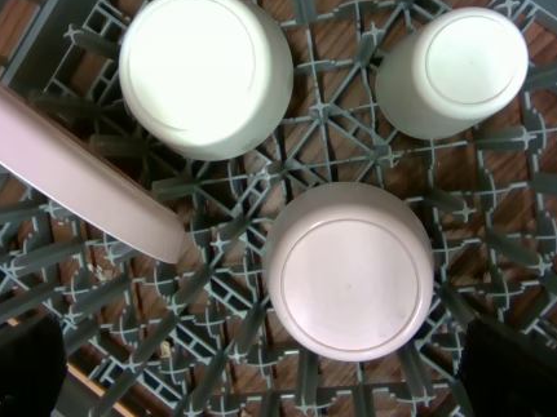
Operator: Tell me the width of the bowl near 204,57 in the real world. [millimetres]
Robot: My estimate is 115 mm.
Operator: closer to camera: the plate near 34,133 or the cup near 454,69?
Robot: The plate, it seems.
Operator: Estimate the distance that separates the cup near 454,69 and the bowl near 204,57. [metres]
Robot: roughly 0.142 m
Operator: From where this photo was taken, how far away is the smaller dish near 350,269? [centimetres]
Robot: About 24.4 cm.
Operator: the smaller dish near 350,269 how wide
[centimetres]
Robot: It measures about 10.0 cm.
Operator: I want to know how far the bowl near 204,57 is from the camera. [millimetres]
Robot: Around 258 mm.
